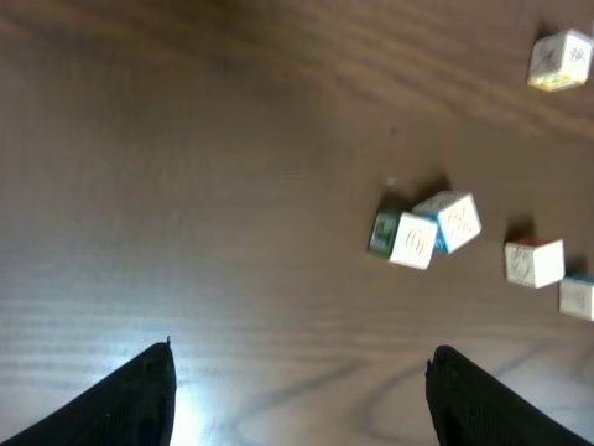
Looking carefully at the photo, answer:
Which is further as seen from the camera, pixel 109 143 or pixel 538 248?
pixel 538 248

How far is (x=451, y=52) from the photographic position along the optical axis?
11.44 inches

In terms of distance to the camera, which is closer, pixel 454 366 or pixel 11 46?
pixel 454 366

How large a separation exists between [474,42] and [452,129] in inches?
2.68

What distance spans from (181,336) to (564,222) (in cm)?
33.3

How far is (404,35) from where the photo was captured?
27.5 centimetres

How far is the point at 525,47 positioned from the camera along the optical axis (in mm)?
317

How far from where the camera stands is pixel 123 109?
0.21m

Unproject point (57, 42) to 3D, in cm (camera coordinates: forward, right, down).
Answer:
(20.1, -12.0, -9.0)

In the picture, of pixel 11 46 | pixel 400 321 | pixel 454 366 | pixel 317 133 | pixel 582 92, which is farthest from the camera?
pixel 582 92

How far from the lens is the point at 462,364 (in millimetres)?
80

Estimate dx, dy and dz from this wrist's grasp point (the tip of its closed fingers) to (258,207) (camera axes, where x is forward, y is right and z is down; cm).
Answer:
(15.1, -2.4, -4.3)

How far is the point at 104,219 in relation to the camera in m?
0.22

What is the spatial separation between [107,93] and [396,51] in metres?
0.19

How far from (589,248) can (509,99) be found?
167 millimetres

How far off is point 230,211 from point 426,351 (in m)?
0.18

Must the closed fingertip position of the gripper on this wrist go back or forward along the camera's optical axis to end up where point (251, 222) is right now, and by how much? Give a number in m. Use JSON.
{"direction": "forward", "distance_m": 0.150}

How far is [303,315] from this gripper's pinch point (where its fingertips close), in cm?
17.0

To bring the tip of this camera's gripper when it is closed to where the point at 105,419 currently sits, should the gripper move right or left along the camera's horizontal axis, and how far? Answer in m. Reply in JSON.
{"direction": "left", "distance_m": 0.031}

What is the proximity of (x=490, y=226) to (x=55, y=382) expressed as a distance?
0.31 m

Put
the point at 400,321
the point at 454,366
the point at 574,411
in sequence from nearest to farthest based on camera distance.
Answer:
the point at 454,366 < the point at 400,321 < the point at 574,411

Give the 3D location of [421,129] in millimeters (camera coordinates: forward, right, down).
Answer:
(286, 89, -67)

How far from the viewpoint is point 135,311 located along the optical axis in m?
0.23

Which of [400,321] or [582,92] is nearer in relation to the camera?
[400,321]

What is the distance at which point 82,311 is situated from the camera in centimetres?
21.5

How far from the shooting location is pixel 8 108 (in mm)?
196

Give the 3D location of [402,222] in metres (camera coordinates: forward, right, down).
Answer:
(0.250, 0.066, 0.000)
